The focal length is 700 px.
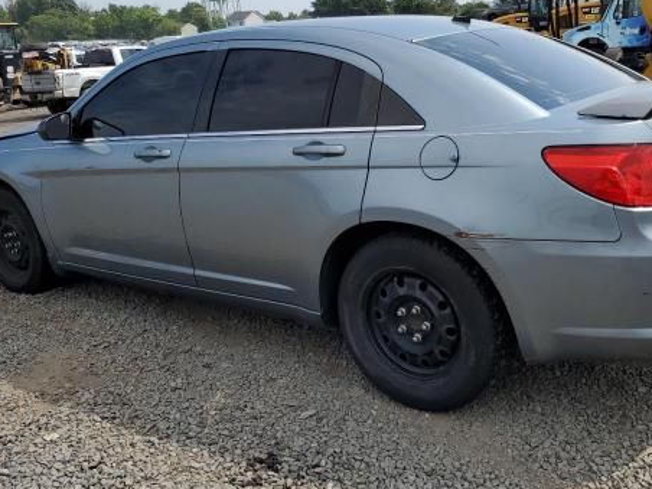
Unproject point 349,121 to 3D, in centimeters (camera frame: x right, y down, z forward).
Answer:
(10, -52, 297)

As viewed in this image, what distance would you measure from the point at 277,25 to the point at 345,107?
2.67 ft

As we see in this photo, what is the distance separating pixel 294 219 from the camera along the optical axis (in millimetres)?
3106

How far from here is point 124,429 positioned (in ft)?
10.1

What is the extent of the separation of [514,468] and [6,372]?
2582 millimetres

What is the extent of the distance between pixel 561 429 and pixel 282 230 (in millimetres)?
1439

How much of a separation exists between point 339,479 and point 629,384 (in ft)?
4.43

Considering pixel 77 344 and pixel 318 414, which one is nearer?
pixel 318 414

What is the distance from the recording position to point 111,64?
1990 centimetres

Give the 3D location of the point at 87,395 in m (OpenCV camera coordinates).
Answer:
(-1.12, 0.71, 3.40)

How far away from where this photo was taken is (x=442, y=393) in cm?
287

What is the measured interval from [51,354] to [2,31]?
2572cm

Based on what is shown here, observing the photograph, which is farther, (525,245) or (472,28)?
(472,28)

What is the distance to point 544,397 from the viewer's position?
301cm

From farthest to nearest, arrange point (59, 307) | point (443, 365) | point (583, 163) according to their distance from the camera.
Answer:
1. point (59, 307)
2. point (443, 365)
3. point (583, 163)

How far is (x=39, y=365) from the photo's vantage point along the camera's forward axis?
376cm

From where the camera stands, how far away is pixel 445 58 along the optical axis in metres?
2.88

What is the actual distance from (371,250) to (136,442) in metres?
1.26

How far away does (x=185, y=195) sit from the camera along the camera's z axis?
353 cm

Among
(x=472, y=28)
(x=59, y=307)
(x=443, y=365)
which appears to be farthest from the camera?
(x=59, y=307)

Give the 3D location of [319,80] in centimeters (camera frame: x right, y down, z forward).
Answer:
(-3, -74, 312)

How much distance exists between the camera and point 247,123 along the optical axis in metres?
3.35

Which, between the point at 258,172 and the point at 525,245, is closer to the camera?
the point at 525,245
